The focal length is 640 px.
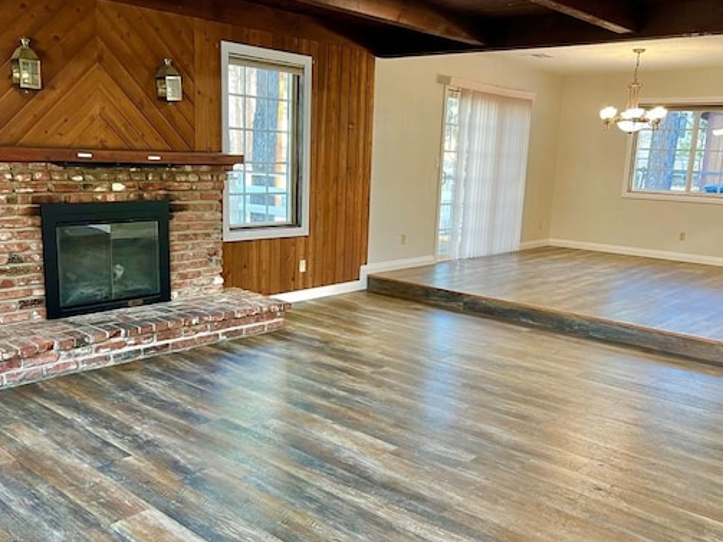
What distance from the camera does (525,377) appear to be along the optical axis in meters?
4.27

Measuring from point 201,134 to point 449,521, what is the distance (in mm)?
3713

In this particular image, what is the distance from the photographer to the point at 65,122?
14.2ft

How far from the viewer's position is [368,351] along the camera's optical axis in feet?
15.4

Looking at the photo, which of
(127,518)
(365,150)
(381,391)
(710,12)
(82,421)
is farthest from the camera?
(365,150)

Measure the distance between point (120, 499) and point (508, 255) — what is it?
6982 millimetres

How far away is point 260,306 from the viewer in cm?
500

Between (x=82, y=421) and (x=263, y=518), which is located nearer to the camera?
(x=263, y=518)

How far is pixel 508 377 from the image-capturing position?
4250 mm

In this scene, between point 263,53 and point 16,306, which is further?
point 263,53

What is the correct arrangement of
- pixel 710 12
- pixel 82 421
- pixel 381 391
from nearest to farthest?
1. pixel 82 421
2. pixel 381 391
3. pixel 710 12

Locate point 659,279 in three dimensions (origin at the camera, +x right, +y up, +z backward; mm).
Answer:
(3343, -99, -7300)

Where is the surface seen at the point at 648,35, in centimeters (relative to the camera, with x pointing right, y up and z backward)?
(218, 178, -494)

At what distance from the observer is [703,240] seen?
8.81m

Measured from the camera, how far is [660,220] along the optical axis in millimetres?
9159

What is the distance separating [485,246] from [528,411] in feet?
17.0

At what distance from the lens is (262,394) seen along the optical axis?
12.3 feet

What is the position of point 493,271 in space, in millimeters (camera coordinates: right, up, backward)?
(1519, -1, -7426)

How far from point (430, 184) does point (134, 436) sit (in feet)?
16.6

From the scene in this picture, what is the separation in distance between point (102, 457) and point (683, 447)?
9.32 ft

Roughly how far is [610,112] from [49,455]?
22.8 feet

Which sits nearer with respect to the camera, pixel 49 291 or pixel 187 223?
pixel 49 291

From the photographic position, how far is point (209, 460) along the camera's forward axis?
2.93 metres
